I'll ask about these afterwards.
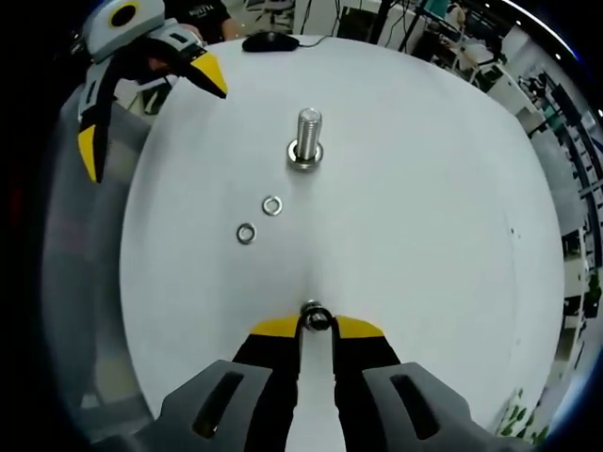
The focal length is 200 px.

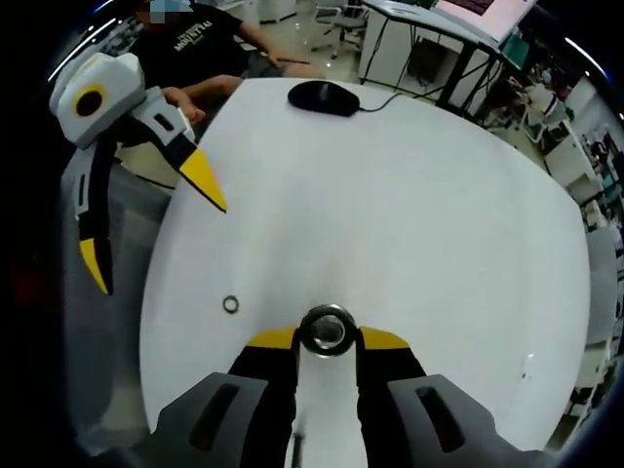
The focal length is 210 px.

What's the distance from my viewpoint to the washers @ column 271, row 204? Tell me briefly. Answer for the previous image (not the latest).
The depth is 0.187 m.
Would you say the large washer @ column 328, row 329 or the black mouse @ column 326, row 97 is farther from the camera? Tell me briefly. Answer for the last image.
The black mouse is the farther one.
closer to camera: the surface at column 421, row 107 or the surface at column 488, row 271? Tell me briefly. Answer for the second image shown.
I'd say the surface at column 488, row 271.
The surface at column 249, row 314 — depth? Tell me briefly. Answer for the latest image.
0.189 m, roughly.
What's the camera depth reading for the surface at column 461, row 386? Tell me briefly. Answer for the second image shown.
Somewhere near 0.161 m.
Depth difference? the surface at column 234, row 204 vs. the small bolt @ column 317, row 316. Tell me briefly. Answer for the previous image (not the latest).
Something like 0.057 m.
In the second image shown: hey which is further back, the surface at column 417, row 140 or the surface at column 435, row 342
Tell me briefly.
The farther one is the surface at column 417, row 140.
